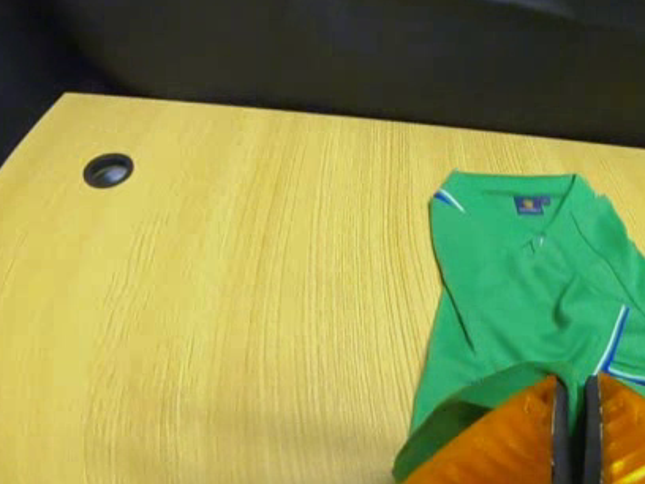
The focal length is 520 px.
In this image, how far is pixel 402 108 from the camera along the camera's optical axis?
556 mm

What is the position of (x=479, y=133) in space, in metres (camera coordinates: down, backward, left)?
(-0.143, -0.556, -0.180)

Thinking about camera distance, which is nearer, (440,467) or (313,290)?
(440,467)

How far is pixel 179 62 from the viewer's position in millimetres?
540

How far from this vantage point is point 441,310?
1.111 feet

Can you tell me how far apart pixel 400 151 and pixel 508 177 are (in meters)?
0.124

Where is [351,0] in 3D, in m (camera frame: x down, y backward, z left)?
(-0.267, -0.464, -0.008)

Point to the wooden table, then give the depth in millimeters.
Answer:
[206,315], 363 millimeters

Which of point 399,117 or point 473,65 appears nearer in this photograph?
point 473,65

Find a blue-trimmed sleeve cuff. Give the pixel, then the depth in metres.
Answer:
(611,345), 0.299 metres

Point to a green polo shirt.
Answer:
(539, 282)

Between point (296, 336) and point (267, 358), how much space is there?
2.8 centimetres

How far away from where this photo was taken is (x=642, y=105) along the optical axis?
0.508m

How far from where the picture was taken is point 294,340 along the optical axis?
1.097 ft

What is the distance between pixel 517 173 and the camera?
50.0 cm

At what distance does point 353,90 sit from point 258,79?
0.365ft

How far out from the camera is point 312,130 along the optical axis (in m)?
0.545

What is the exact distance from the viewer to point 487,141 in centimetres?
54.5

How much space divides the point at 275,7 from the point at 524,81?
0.295 m

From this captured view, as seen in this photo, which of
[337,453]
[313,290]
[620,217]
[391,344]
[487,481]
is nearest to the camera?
[487,481]
